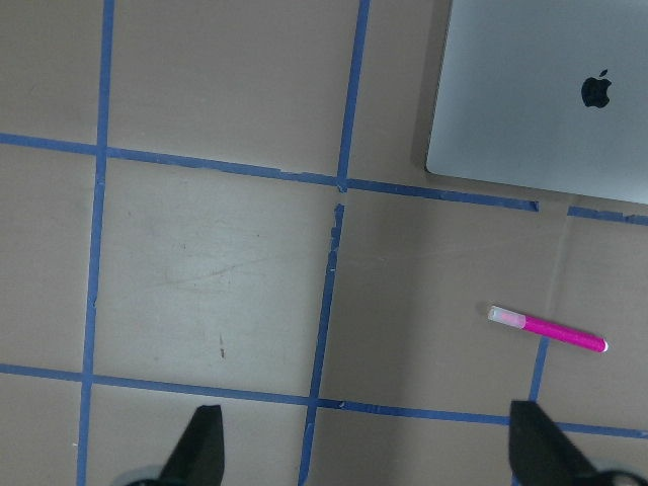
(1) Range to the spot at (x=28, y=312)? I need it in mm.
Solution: 484
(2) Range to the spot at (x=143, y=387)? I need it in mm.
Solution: 501
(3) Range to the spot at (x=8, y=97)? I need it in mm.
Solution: 452
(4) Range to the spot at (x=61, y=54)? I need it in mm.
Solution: 447
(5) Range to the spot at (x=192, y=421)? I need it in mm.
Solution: 134
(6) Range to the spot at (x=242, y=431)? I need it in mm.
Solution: 512
